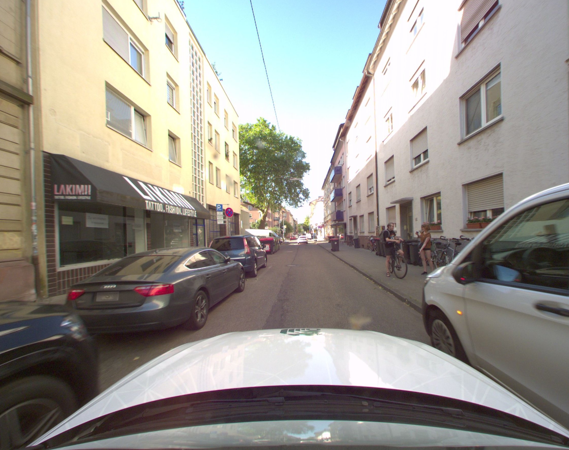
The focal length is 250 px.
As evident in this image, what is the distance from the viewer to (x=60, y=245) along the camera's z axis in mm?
6791

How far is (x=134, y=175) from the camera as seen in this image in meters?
9.85

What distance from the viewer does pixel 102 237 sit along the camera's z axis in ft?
46.1

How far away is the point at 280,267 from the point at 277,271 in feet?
4.81

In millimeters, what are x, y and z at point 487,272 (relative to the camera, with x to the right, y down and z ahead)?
(1699, 389, 1965)

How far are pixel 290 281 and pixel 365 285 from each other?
95.1 inches

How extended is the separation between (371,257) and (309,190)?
3649 centimetres

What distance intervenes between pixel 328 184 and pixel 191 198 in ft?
120

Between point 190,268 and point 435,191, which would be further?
point 435,191

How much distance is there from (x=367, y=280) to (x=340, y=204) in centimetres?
2630

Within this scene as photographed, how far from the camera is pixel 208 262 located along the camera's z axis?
521 cm

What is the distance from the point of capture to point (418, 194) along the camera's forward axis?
1062cm

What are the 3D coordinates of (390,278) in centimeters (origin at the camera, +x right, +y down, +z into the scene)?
(344, 171, 778)

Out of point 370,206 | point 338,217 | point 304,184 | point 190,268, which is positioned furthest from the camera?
point 304,184

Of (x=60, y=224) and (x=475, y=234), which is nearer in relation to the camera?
(x=475, y=234)

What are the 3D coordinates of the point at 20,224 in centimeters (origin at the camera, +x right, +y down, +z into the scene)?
(-591, -1, 588)

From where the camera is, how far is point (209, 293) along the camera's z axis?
4.74m

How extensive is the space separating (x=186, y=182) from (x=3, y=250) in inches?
354

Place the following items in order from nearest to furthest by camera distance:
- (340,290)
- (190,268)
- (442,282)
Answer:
(442,282) < (190,268) < (340,290)

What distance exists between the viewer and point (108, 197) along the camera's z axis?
22.8ft

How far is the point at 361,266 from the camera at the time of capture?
10.4 metres

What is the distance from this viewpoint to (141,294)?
3.56 meters

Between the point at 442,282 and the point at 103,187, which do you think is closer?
the point at 442,282
